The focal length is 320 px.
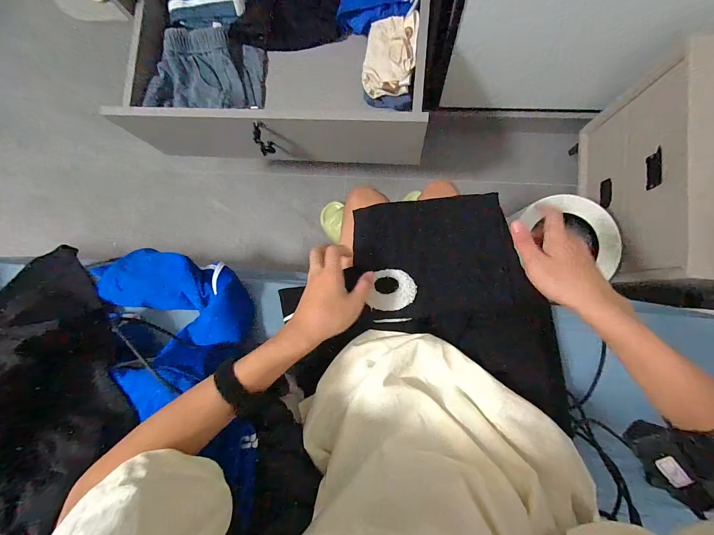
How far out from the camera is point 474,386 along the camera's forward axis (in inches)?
15.92

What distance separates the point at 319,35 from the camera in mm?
784

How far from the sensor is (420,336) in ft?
1.443

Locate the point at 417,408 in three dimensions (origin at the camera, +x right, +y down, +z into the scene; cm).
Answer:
(7.7, 18.0, 40.5)

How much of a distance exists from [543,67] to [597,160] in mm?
301

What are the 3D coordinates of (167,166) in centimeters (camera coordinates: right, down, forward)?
(-73.0, -38.9, 122.0)

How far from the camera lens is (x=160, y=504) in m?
0.244

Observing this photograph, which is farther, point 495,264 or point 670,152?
point 670,152

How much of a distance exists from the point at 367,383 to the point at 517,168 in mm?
948

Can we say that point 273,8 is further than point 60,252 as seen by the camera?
Yes

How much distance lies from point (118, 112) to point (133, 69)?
121 mm

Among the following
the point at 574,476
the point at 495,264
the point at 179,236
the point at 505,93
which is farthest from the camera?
the point at 179,236

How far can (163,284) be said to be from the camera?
1.995 feet

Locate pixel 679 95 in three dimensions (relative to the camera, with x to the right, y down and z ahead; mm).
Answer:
(639, -341, 627)

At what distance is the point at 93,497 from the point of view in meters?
0.261

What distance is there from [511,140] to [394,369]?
939 millimetres

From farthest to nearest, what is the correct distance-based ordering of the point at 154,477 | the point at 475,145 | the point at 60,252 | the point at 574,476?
the point at 475,145, the point at 60,252, the point at 574,476, the point at 154,477

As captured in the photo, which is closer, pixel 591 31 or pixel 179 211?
pixel 591 31

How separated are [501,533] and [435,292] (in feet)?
1.010

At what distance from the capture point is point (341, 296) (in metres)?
0.387

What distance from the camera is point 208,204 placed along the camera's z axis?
126.7 cm

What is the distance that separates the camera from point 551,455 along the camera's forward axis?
0.378 metres

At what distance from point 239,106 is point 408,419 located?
0.781 metres
